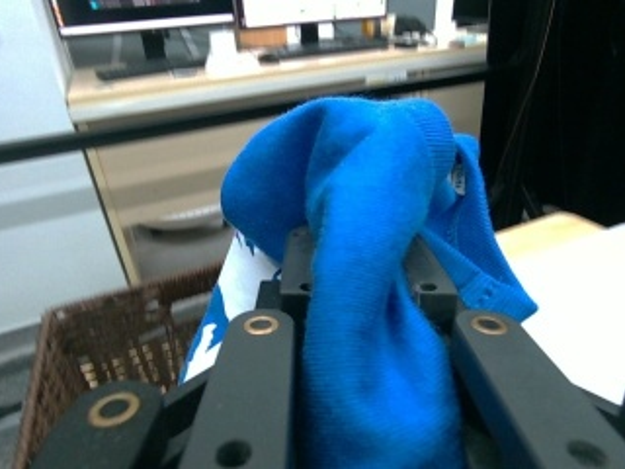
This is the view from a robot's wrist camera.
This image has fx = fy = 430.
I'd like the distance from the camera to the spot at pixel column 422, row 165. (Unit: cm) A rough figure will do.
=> The camera is 9 cm from the spot at pixel column 422, row 165.
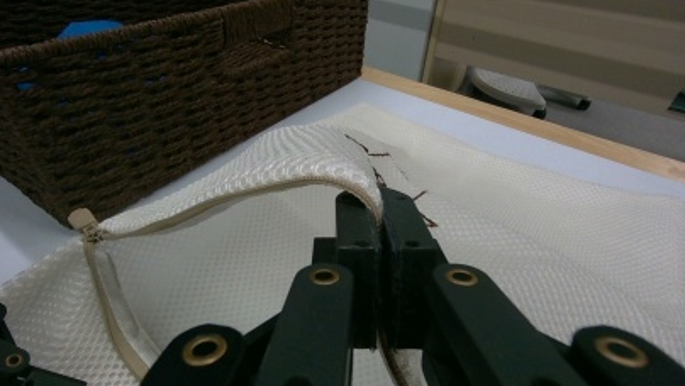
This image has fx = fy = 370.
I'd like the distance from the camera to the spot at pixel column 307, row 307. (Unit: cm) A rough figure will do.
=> The camera is 6 cm from the spot at pixel column 307, row 307.
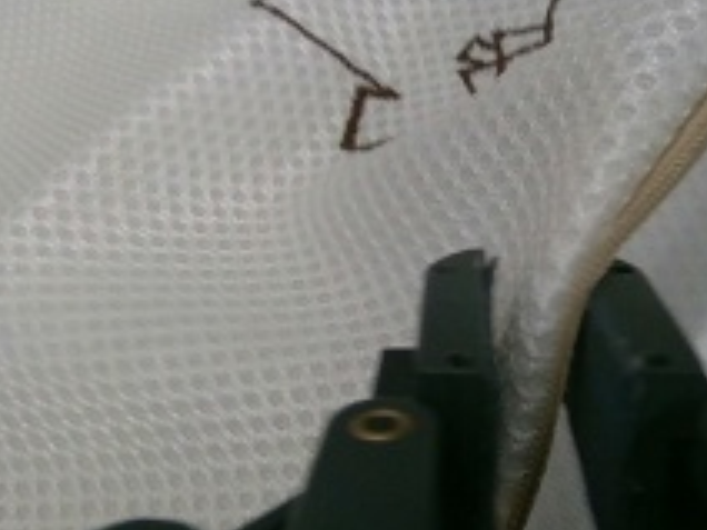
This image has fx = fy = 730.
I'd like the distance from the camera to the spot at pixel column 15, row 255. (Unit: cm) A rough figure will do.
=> The camera is 15 cm from the spot at pixel column 15, row 255.
